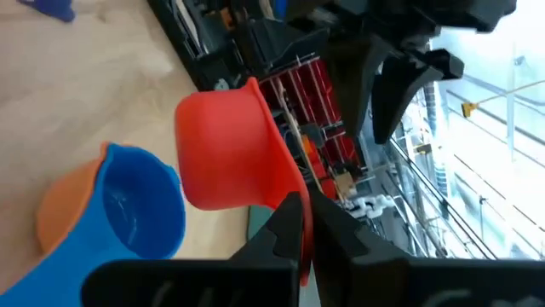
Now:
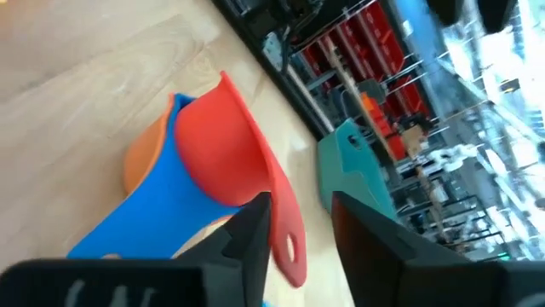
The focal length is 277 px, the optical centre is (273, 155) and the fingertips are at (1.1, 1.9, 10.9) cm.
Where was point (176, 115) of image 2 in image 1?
[107, 169]
